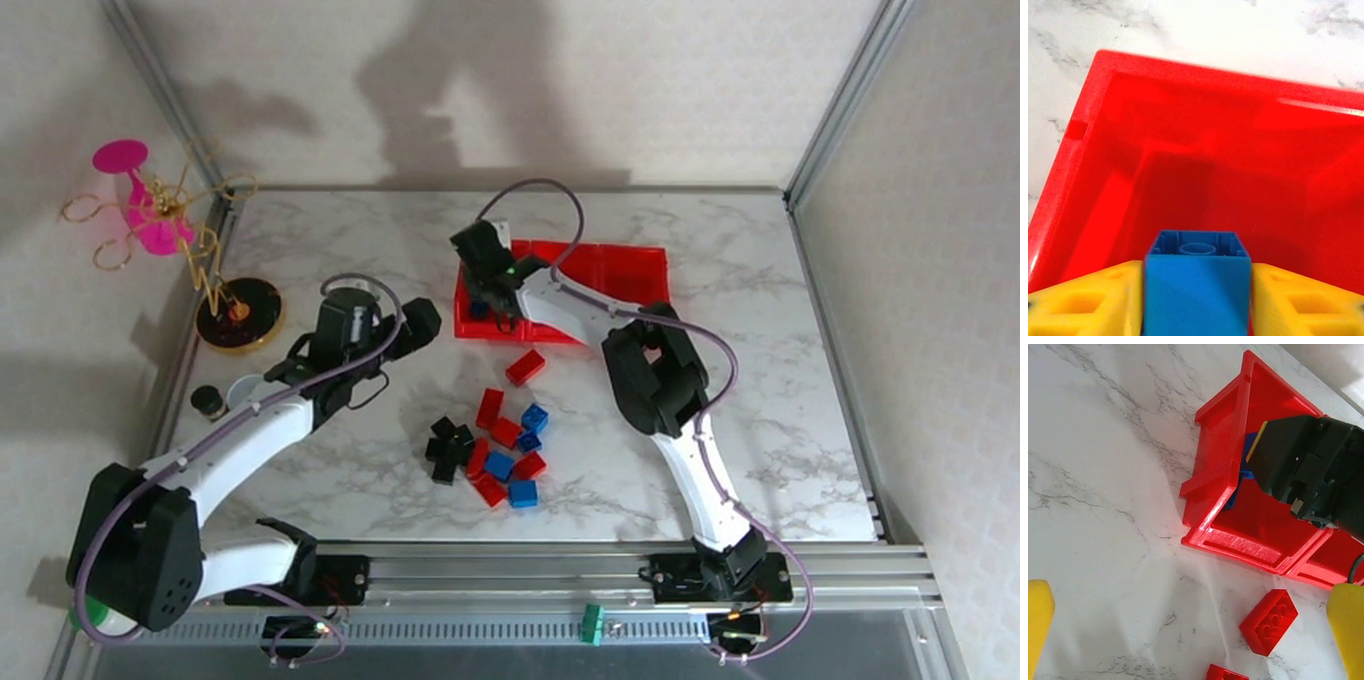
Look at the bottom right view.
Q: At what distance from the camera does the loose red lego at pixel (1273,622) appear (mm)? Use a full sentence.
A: Looking through the camera, the loose red lego at pixel (1273,622) is about 278 millimetres away.
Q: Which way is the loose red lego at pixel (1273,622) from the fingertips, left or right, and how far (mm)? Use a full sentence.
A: With respect to the gripper tips, the lateral displacement of the loose red lego at pixel (1273,622) is 85 millimetres to the right.
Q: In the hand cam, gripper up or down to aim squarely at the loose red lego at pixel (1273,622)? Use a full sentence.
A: To face the loose red lego at pixel (1273,622) head-on, the arm should shift in its camera frame down.
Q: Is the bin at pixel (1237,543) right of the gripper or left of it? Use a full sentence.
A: Relative to the gripper, the bin at pixel (1237,543) is on the right.
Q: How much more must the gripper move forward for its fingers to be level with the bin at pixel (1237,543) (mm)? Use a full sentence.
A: Only counting the approach direction, the bin at pixel (1237,543) is forward of the fingertip plane by 132 millimetres.
